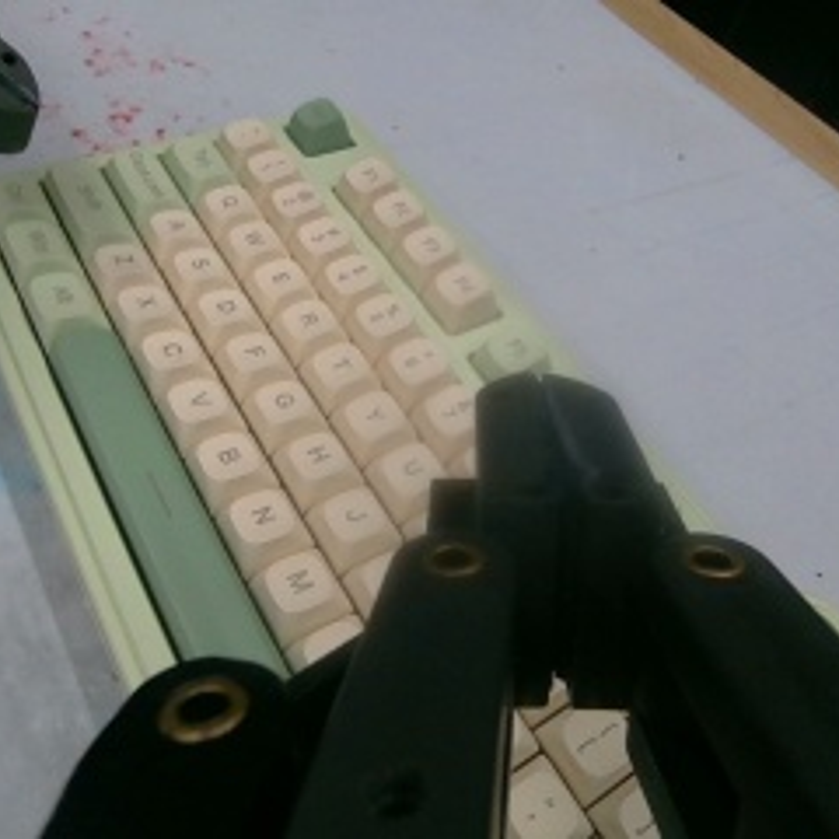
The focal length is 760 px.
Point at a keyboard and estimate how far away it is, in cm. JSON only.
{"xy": [249, 319], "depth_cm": 21.3}
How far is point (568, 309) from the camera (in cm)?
29.3
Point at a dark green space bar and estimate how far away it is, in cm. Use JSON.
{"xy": [208, 613], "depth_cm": 16.1}
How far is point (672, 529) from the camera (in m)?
0.083
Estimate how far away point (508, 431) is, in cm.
9.6
